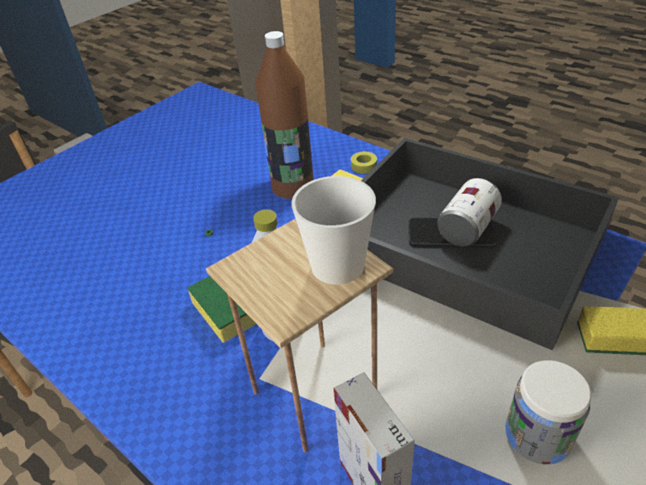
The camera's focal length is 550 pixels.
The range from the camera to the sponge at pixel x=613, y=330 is 29.8 in.
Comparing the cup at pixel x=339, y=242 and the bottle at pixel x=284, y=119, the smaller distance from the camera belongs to the cup.
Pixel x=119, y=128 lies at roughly 53.2 in from the camera.
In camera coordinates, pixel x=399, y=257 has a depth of 33.6 in.
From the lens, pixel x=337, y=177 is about 22.2 in away.
